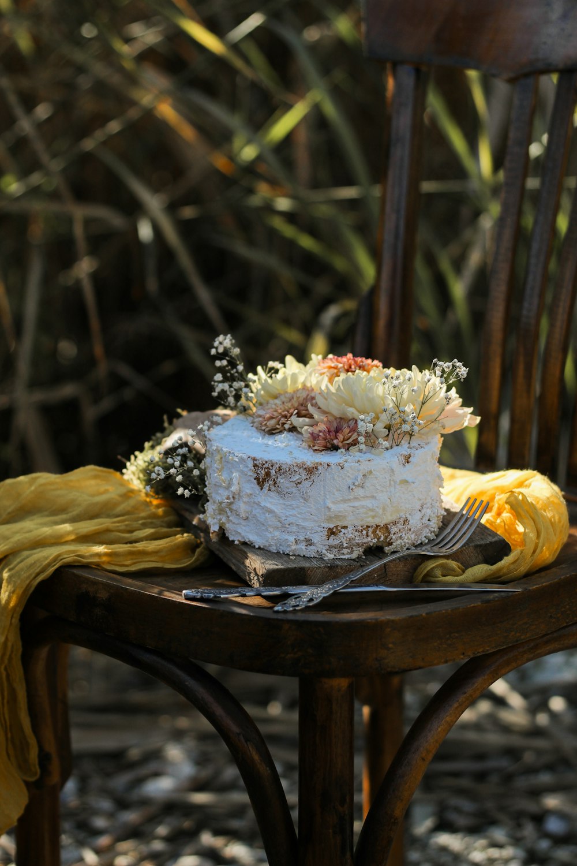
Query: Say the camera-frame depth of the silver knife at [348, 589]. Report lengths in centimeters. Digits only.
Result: 96.0
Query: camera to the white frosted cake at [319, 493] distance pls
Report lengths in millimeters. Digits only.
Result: 986
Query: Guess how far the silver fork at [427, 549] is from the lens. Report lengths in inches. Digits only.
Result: 39.4
